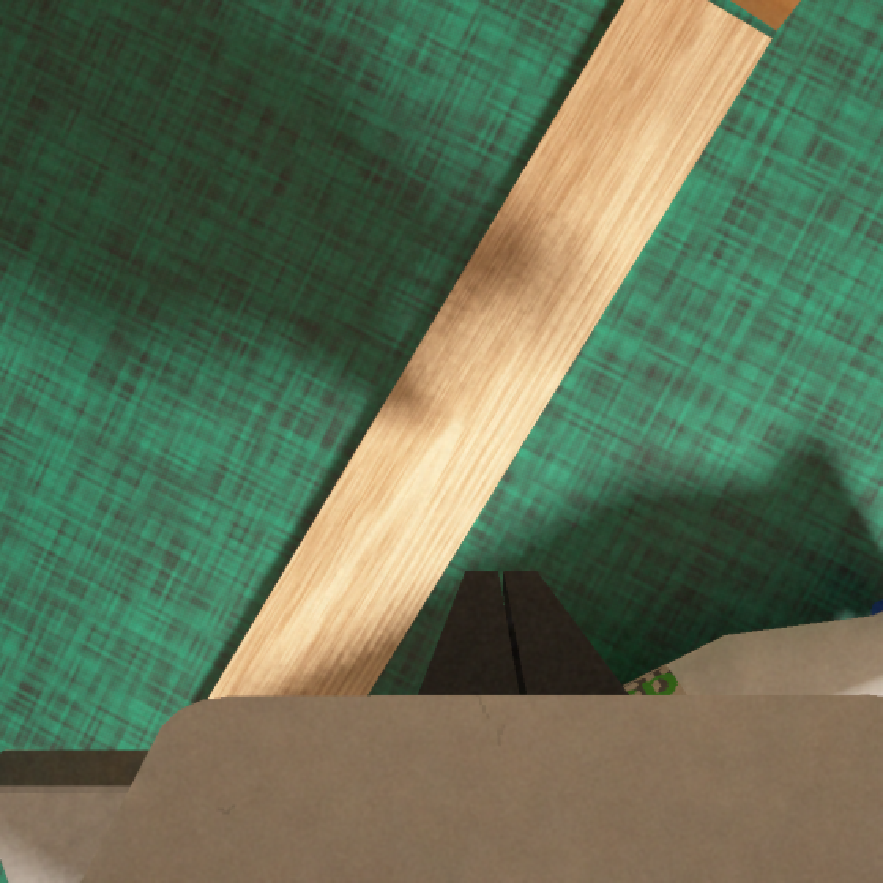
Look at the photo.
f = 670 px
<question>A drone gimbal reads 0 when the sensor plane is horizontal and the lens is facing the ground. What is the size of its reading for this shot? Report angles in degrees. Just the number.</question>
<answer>4</answer>
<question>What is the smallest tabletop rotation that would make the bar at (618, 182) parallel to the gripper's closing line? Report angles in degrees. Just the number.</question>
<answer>59</answer>
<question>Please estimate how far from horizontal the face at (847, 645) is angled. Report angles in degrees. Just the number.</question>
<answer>68</answer>
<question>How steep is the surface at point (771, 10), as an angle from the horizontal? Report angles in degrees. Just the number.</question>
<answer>90</answer>
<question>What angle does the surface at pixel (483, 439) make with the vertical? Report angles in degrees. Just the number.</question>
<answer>90</answer>
